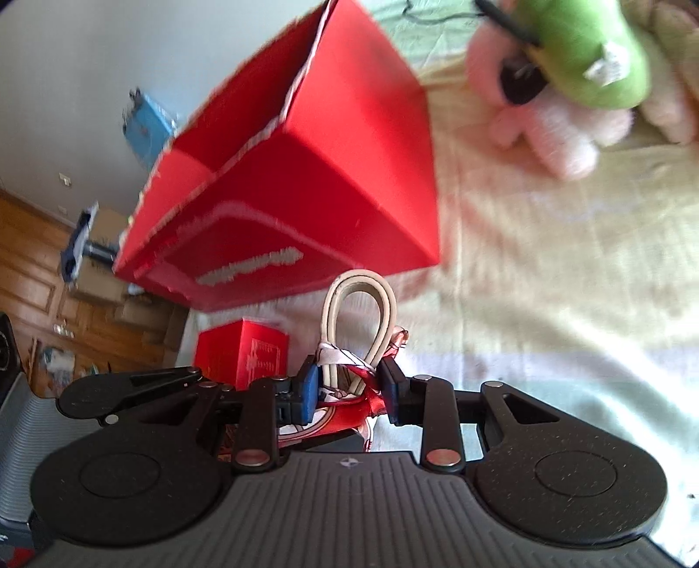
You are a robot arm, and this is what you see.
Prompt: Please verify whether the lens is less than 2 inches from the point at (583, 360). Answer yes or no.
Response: No.

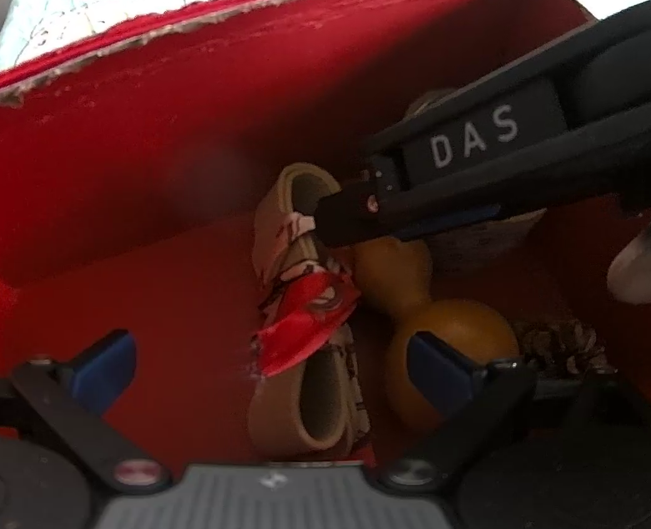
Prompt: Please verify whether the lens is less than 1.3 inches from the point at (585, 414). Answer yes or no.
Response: No.

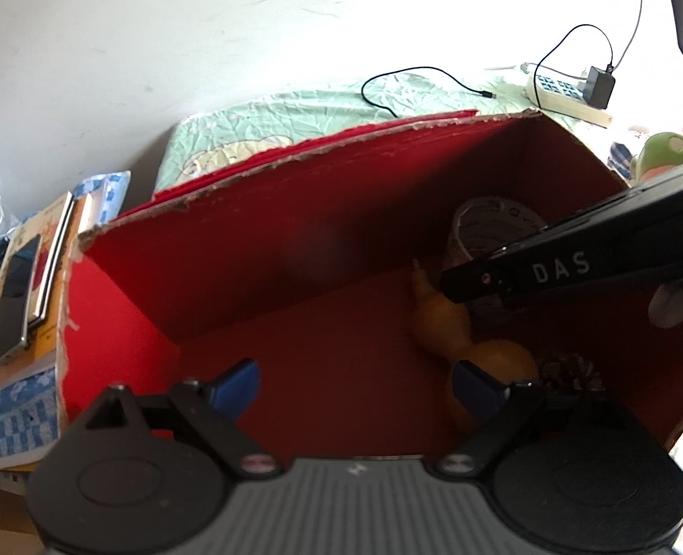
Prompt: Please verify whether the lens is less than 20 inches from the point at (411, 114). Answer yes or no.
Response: Yes.

